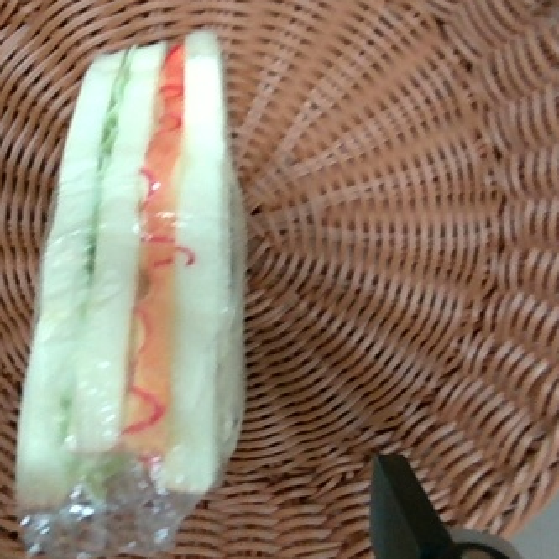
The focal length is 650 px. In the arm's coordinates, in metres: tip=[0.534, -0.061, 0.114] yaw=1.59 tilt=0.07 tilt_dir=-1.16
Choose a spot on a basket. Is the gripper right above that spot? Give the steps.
Basket: at (454, 146)
Where the gripper would land: (184, 464)
Gap right in the image ≈ 0.088 m
Gap up in the image ≈ 0.074 m
Image right, in the arm's axes = (cos(yaw), sin(yaw)) = (cos(1.59), sin(1.59)) = (-0.019, 1.000)
Image up, in the arm's axes = (-sin(yaw), cos(yaw)) = (-1.000, -0.019)
Move = gap right × image right + gap up × image up = 0.088 × (-0.019, 1.000) + 0.074 × (-1.000, -0.019) = (-0.076, 0.087) m
New position = tip + move = (0.534, -0.061) + (-0.076, 0.087) = (0.458, 0.026) m
Distance to move = √((-0.076)² + 0.087²) = 0.116 m
Lined up (within 0.02 m)? 0.116 ≥ 0.02, so no
